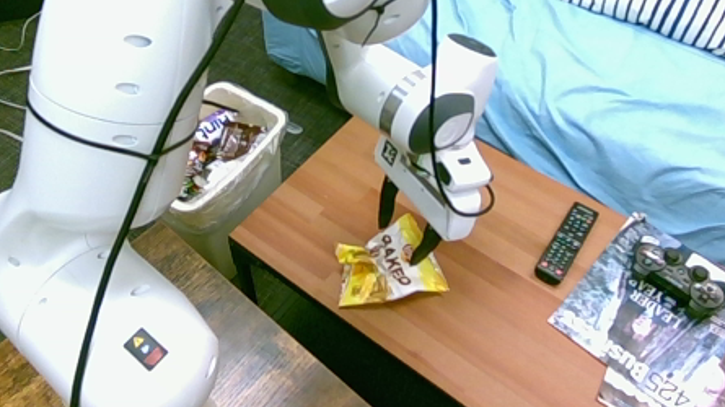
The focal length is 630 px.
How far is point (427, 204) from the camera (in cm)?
88.4
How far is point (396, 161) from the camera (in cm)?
94.0
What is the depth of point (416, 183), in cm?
90.3
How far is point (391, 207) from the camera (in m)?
0.984
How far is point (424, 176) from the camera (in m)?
0.890
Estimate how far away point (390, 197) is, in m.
0.975
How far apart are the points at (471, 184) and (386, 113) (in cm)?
16.3
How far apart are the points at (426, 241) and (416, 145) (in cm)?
21.6
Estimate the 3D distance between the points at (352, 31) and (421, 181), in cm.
36.4
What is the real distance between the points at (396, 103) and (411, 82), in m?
0.031
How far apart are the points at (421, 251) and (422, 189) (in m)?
0.096
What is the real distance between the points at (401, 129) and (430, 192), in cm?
16.7
